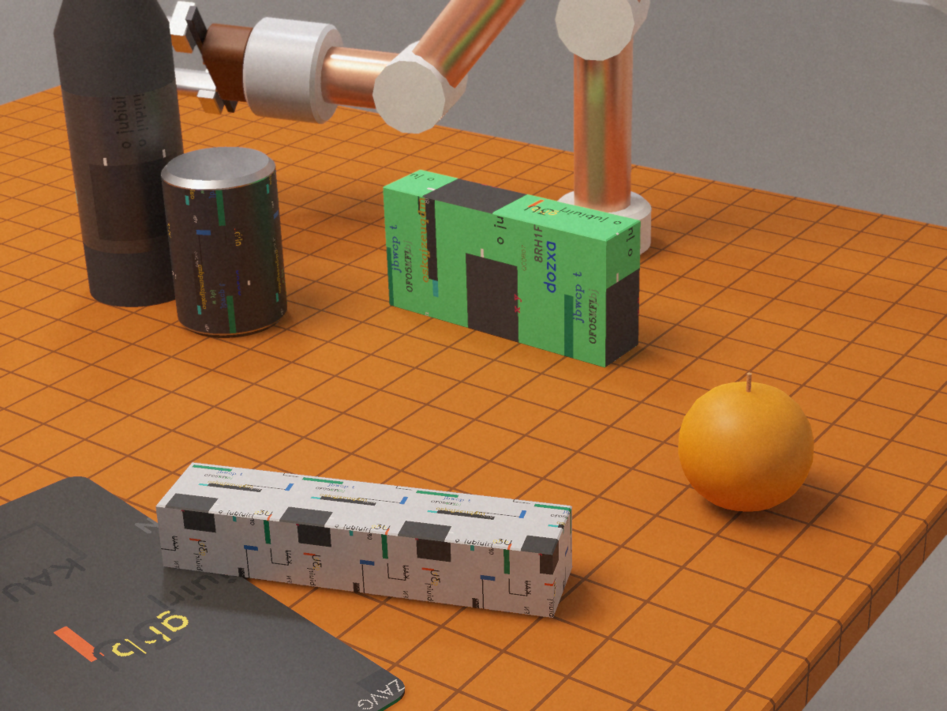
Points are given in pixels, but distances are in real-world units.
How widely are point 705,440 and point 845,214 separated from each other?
466mm

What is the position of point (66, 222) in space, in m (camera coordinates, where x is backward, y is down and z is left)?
(-1.291, -0.104, 0.318)

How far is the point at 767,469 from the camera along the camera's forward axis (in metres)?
0.842

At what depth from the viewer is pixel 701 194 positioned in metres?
1.307

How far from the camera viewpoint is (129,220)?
1.113 m

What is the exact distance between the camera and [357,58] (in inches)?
47.12

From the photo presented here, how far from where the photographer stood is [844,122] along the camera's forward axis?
406.1 centimetres

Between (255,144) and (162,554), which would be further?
(255,144)

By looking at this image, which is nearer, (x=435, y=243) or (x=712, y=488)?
(x=712, y=488)

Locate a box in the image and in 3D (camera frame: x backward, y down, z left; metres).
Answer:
(368, 538), at (-0.800, 0.089, 0.051)

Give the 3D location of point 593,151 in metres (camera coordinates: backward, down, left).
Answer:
(-1.162, -0.144, -0.084)

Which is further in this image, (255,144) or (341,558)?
(255,144)

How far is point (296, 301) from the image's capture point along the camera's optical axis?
1.142 m

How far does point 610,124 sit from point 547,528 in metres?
0.436

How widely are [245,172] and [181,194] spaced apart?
43 millimetres

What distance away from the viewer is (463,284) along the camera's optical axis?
1.082 metres

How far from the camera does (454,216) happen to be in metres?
1.065

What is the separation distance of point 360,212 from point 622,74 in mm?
257
